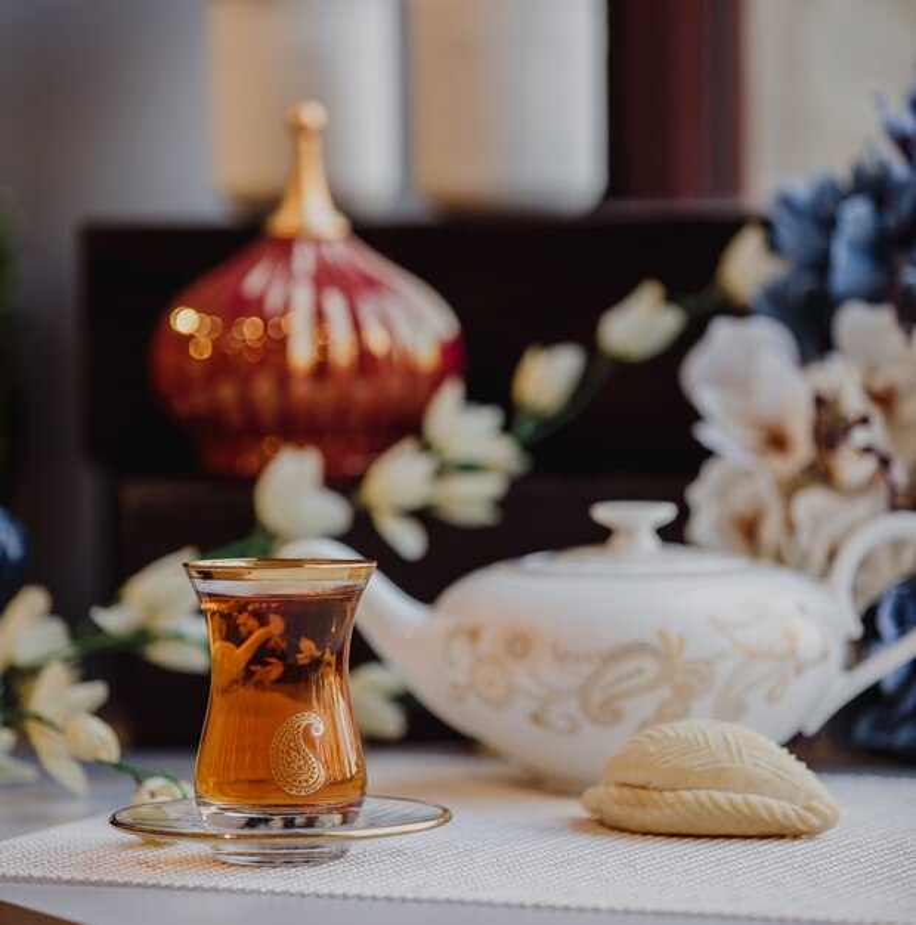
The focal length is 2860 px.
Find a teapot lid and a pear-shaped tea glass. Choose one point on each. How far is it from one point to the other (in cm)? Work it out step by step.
Teapot lid: at (633, 548), depth ~ 110.0 cm
Pear-shaped tea glass: at (279, 692), depth ~ 93.3 cm
Gap across the image ~ 13.2 cm
Depth gap = 110.0 - 93.3 = 16.7 cm
Straight-line distance = sqrt(gap across the image**2 + depth gap**2) = sqrt(13.2**2 + 16.7**2) = 21.3 cm
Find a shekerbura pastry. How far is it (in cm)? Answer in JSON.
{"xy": [709, 785], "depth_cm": 97.9}
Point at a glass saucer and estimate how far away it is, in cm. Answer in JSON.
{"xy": [279, 838], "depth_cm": 92.7}
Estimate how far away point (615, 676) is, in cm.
106.3
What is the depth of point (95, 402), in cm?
147.9
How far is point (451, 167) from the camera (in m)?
1.47
